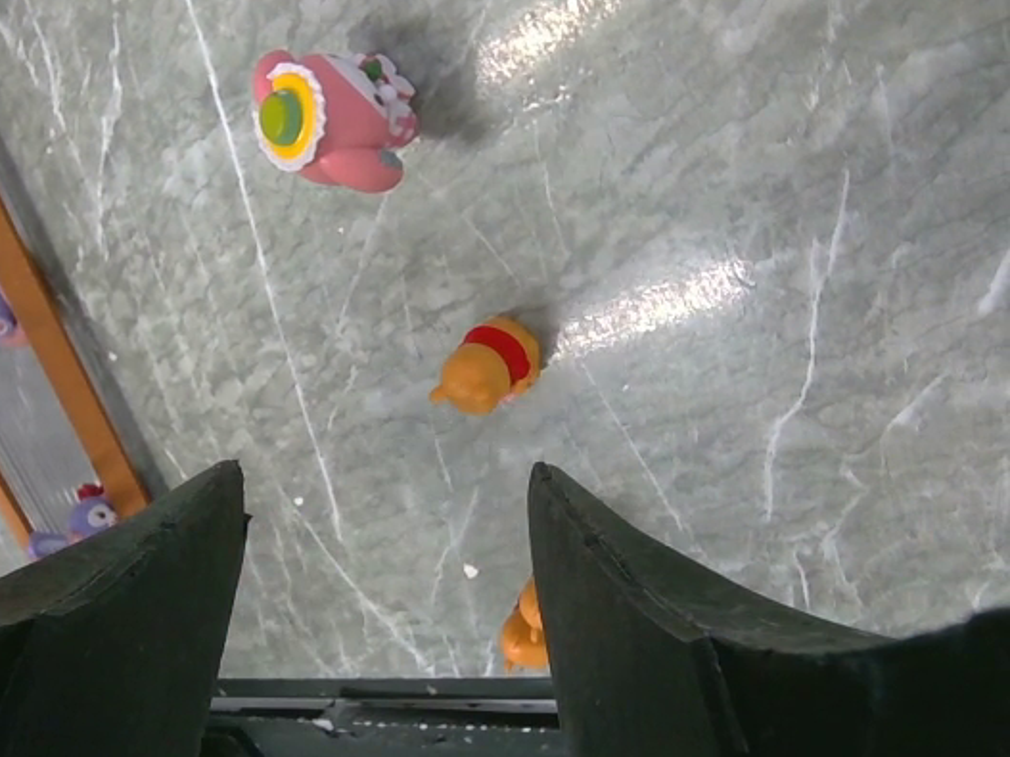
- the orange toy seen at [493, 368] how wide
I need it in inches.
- approximately 1.2 inches
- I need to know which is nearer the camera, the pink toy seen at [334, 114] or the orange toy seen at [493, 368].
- the pink toy
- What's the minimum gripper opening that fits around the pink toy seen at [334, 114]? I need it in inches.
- approximately 1.6 inches
